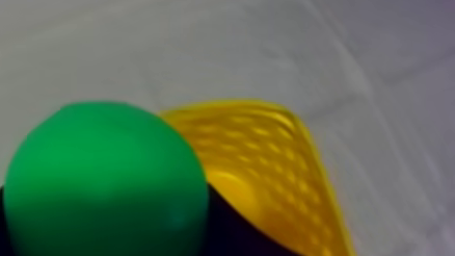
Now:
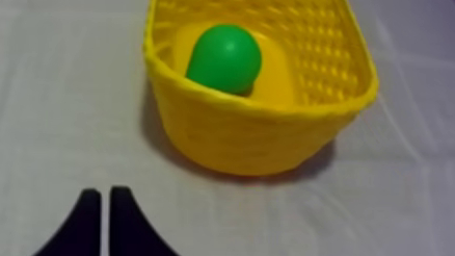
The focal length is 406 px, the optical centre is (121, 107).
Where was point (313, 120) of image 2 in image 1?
out of view
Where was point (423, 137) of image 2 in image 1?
[416, 217]
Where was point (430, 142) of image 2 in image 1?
[424, 217]
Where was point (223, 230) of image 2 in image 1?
out of view
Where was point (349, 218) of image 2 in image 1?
out of view
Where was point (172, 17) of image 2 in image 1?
hidden
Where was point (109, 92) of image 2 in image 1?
out of view
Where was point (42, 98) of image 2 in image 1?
out of view
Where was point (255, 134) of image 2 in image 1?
out of view
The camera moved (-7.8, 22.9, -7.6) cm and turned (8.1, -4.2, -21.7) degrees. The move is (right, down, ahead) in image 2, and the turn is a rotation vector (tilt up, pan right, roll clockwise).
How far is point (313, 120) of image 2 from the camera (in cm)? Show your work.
Match in image 1: out of view, so can't triangulate
Depth by eye ≈ 23.9 cm
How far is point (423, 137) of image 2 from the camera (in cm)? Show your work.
Match in image 1: (416, 217)
Lens distortion: too large to triangulate
Depth by eye ≈ 35.3 cm
